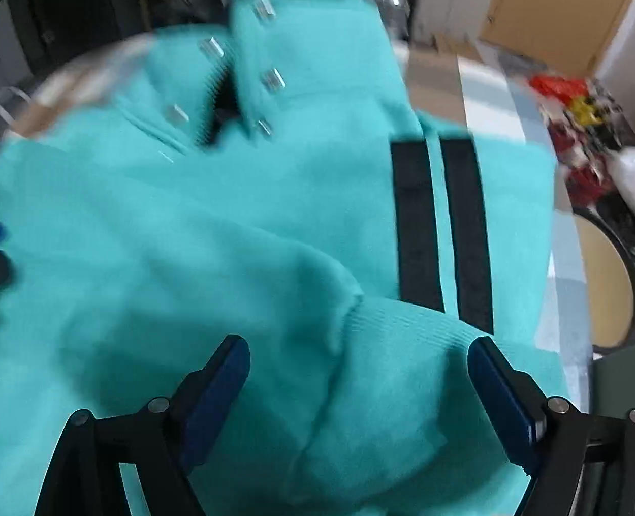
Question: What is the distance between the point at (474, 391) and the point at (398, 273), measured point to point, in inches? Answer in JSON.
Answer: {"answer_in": 2.4}

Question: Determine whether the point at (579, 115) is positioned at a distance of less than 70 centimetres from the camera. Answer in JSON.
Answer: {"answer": false}

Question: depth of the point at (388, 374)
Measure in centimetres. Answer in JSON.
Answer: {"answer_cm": 10.4}

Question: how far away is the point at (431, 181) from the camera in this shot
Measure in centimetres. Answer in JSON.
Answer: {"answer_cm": 15.0}

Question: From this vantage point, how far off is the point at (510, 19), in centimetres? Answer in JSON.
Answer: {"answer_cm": 104.6}

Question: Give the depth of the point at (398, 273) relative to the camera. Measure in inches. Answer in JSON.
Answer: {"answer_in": 5.4}

